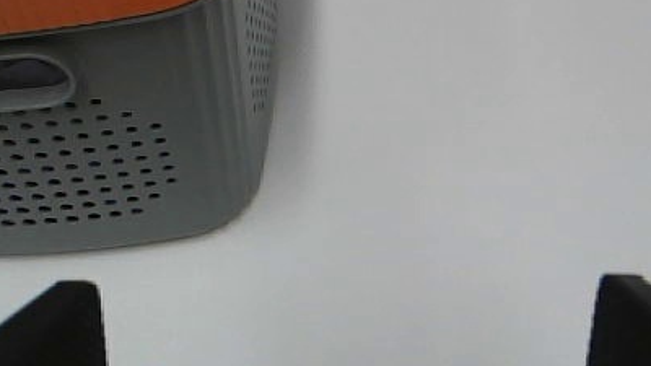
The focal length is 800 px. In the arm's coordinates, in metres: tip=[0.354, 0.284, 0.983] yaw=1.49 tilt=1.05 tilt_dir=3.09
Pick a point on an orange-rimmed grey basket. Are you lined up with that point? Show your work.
Orange-rimmed grey basket: at (74, 135)
Spot straight below the gripper: below the picture
Offset right in the picture: about -0.122 m
Offset up in the picture: about 0.164 m
Picture right, in the arm's axes = (cos(yaw), sin(yaw)) = (cos(1.49), sin(1.49)) = (0.081, 0.997)
Picture up, in the arm's axes = (-sin(yaw), cos(yaw)) = (-0.997, 0.081)
Move = offset right * picture right + offset up * picture up = -0.122 * (0.081, 0.997) + 0.164 * (-0.997, 0.081) = (-0.173, -0.108) m
Goal = tip + move = (0.354, 0.284) + (-0.173, -0.108) = (0.181, 0.176) m
Length of the move = sqrt((-0.173)^2 + (-0.108)^2) = 0.204 m
Lined up (within 0.02 m)? 0.204 >= 0.02, so no
